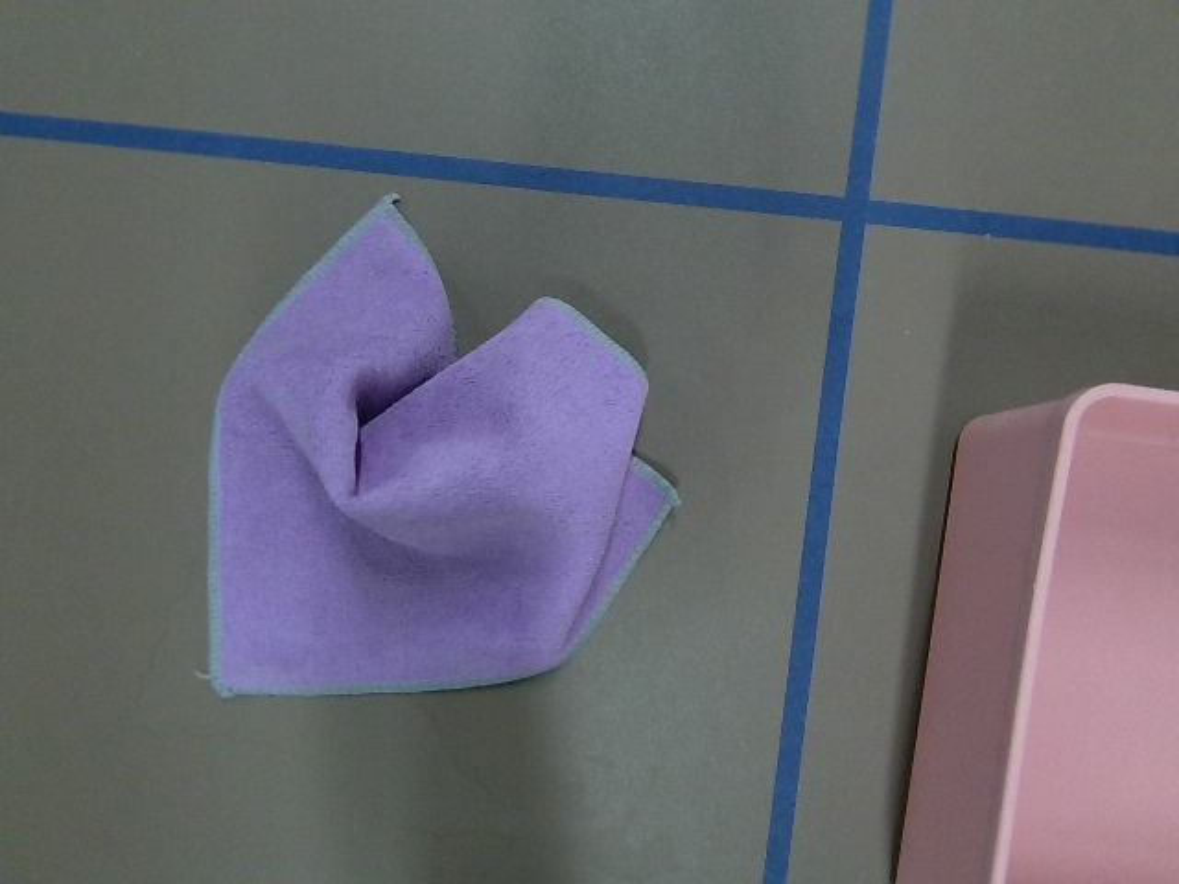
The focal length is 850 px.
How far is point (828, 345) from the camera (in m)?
0.362
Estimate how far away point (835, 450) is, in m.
0.363
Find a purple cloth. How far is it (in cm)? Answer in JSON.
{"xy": [431, 516], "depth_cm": 30.7}
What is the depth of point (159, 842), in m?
0.374
